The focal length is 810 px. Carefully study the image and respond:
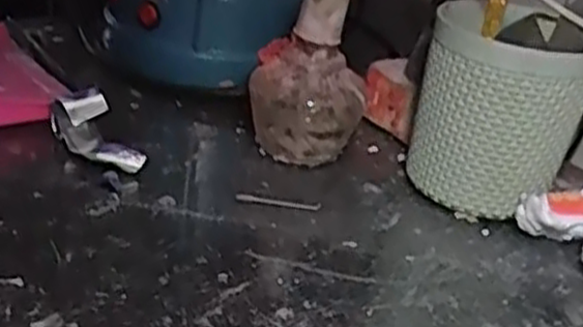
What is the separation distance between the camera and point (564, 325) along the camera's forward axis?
1.361ft

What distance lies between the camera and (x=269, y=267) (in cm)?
41.4

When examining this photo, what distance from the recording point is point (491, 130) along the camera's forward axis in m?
0.465

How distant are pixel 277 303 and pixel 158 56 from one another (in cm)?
26.3

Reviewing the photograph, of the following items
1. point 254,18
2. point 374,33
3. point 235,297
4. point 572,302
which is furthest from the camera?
point 374,33

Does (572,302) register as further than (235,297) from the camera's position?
Yes

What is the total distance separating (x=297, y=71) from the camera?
49.3 cm

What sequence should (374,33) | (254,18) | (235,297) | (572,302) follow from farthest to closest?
(374,33) > (254,18) > (572,302) > (235,297)

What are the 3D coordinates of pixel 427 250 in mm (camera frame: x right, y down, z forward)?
(74, 48, 455)

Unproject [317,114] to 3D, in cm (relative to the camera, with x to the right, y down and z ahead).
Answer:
(1.6, -3.0, 50.3)

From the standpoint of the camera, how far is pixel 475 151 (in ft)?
1.548

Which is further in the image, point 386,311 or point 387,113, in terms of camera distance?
point 387,113

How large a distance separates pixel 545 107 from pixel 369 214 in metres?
0.113

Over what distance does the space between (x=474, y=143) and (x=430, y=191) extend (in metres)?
0.046

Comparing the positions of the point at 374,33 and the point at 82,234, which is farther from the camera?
the point at 374,33

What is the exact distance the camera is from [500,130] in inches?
18.27

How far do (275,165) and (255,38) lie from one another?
4.33 inches

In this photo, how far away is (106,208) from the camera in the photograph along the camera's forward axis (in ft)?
1.447

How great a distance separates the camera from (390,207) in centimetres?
49.5

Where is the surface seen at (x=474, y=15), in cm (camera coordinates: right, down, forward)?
(11.1, -9.0, 51.2)

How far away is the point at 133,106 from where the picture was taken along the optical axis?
559mm

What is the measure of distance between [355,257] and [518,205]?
10.7 cm

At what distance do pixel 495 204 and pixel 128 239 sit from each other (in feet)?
0.703
